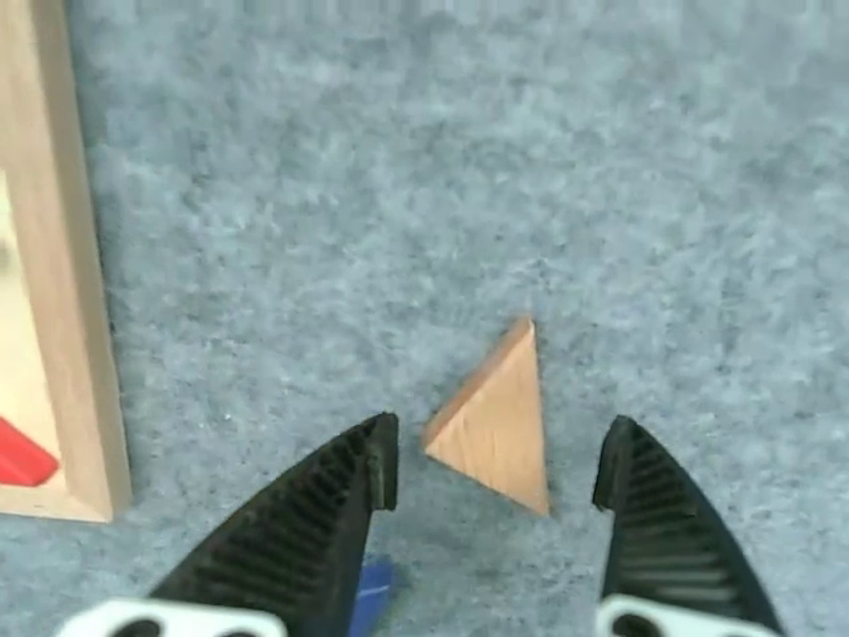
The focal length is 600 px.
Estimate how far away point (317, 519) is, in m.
0.094
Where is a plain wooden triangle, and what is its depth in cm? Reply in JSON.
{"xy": [496, 421], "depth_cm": 12.1}
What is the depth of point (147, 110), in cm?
10.5
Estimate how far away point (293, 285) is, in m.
0.118
